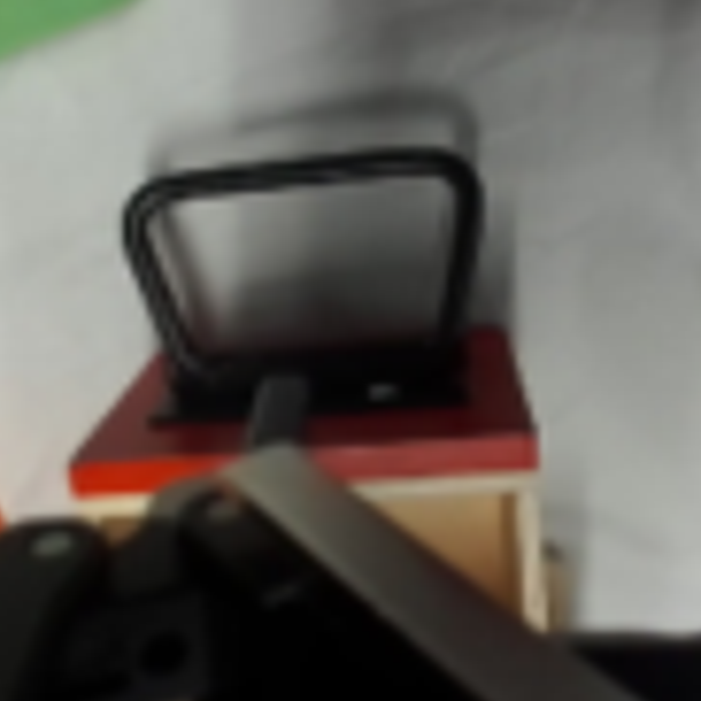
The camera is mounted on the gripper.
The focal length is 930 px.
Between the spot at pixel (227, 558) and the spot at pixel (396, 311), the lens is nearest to the spot at pixel (227, 558).
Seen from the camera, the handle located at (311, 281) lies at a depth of 12 inches.
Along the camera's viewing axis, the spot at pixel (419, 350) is 11 inches out.
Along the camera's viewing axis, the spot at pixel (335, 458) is 9 inches out.
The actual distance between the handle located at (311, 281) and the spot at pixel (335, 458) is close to 4 inches.
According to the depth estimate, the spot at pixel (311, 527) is 4 inches from the camera.
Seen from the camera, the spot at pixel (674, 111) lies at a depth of 11 inches.
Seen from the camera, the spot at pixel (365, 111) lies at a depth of 11 inches.
